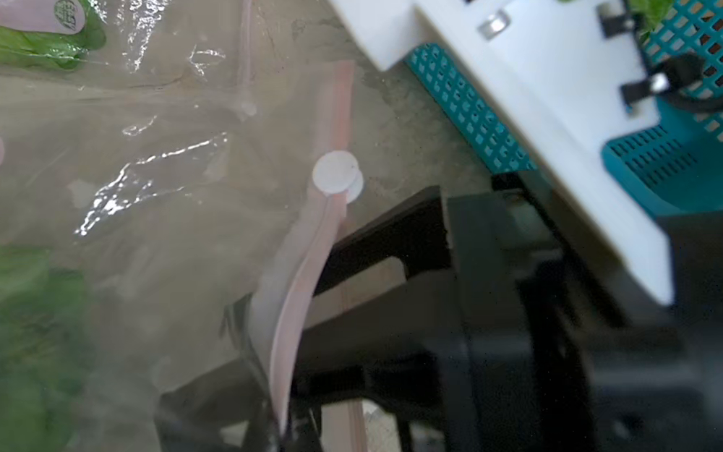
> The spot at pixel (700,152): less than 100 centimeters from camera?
yes
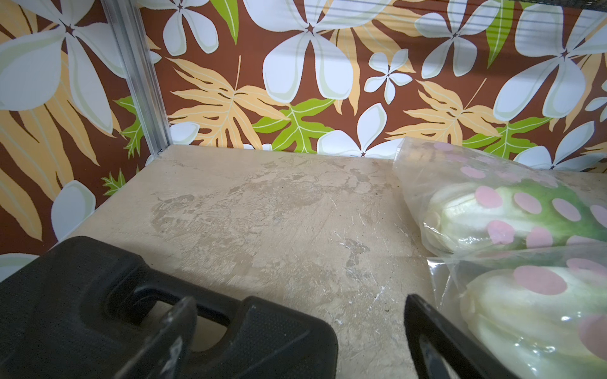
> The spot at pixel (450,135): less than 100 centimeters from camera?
yes
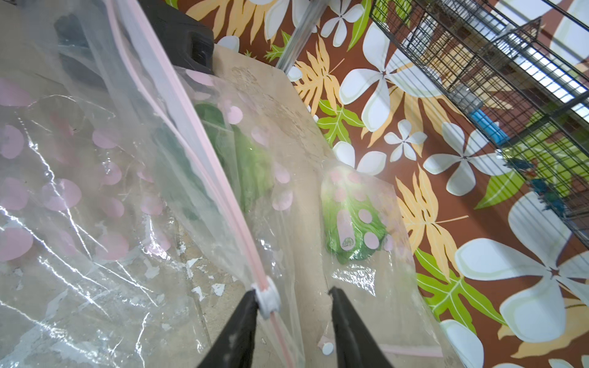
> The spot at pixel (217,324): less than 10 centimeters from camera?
no
